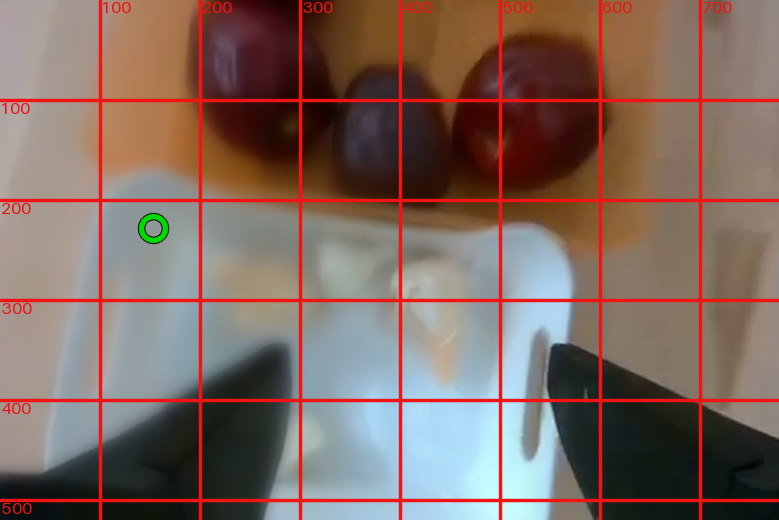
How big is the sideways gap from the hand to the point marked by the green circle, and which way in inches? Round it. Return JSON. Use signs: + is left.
{"left_in": 4}
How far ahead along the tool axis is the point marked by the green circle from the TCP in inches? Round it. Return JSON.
{"result_in": 5}
